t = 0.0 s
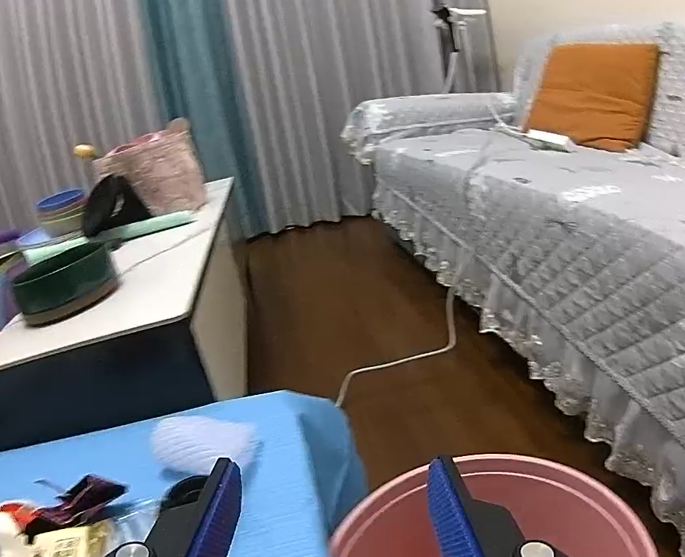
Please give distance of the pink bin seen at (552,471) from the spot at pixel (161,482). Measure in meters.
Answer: approx. 0.335 m
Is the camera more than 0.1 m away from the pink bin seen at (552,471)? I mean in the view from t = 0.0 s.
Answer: yep
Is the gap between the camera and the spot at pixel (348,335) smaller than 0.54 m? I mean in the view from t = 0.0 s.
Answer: nope
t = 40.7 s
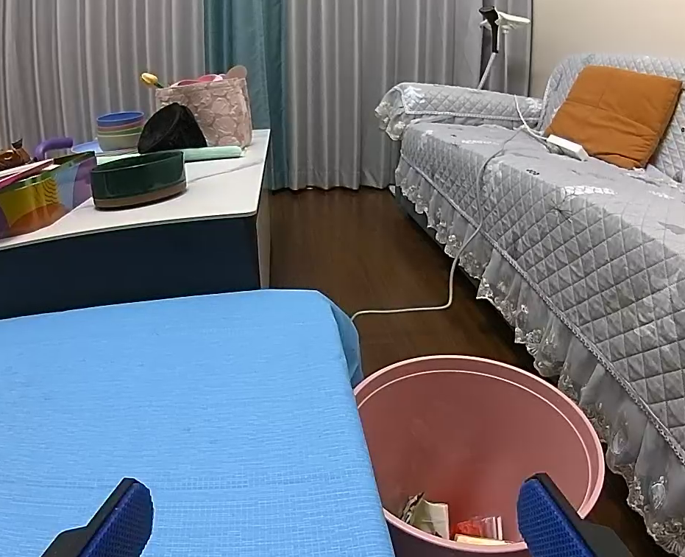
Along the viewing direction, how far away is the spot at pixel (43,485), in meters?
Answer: approx. 0.261 m
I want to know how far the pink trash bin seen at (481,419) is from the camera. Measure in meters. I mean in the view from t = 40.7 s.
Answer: approx. 0.486 m
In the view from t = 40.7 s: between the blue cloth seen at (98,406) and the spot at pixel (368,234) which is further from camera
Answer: the spot at pixel (368,234)
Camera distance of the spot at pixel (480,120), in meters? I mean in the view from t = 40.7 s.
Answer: approx. 1.828 m
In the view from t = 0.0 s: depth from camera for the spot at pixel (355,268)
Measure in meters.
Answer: approx. 1.677 m
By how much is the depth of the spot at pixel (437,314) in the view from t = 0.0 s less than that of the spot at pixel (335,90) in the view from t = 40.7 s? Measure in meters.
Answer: 0.993 m
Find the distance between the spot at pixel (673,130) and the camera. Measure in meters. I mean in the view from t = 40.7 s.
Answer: approx. 1.106 m
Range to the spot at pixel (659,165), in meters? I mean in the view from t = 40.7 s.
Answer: approx. 1.166 m
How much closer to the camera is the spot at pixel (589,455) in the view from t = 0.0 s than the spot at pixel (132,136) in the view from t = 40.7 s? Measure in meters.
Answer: 0.294 m
